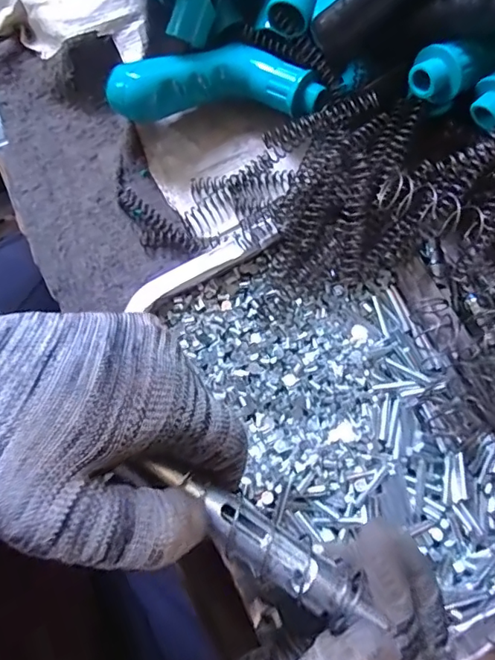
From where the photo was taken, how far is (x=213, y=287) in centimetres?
33.0

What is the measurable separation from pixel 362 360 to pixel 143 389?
17.9cm

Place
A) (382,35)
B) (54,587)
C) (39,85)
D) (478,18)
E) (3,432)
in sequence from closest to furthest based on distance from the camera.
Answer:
(3,432) < (478,18) < (382,35) < (39,85) < (54,587)

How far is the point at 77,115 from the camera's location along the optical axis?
1.171ft

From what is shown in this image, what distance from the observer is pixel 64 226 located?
0.346 m

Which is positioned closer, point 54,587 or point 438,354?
point 438,354

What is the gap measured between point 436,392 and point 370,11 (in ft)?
0.742

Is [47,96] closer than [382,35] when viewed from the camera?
No

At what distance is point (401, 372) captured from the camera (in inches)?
12.73

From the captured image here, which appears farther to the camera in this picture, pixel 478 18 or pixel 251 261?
pixel 251 261

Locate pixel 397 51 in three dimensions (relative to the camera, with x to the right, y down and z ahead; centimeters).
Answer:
(9.6, -17.9, 31.0)

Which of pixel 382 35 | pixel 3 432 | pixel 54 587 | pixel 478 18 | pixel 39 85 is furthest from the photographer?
pixel 54 587

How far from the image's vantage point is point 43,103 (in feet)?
1.167

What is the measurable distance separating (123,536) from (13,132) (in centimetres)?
30.5

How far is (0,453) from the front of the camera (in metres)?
0.173

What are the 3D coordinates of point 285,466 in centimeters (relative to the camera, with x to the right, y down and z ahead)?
(2.1, 7.6, 31.6)

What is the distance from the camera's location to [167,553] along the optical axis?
7.07 inches

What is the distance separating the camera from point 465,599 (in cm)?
31.2

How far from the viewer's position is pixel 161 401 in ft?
0.603

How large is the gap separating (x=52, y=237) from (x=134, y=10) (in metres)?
0.171

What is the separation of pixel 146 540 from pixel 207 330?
16.8cm

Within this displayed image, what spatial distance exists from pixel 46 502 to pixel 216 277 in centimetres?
18.7

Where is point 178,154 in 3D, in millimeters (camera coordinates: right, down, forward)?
(-51, -128, 357)
